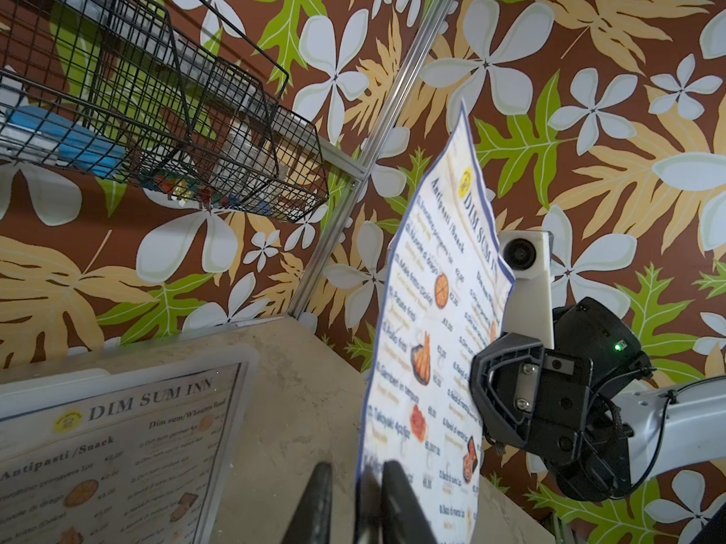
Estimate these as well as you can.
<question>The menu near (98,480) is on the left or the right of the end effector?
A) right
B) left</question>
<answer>B)</answer>
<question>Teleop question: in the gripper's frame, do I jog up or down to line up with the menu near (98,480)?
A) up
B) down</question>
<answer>B)</answer>
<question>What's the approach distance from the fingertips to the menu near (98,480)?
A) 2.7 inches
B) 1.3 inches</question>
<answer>A)</answer>
